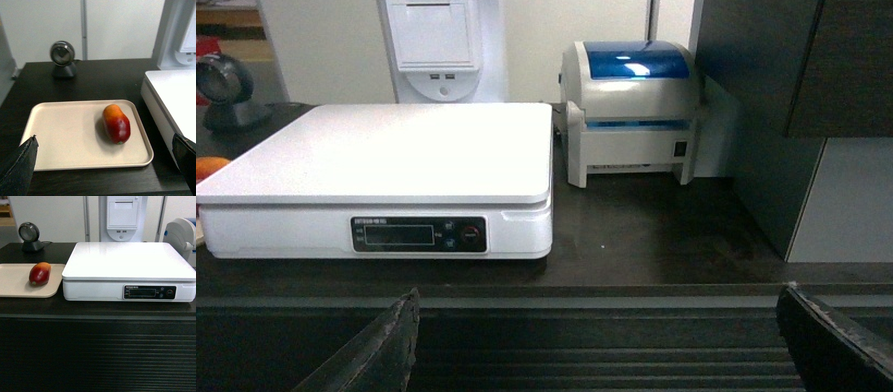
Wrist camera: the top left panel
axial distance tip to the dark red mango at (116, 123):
8.9 inches.
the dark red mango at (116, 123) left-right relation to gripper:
Right.
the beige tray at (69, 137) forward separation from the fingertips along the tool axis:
9.5 inches.
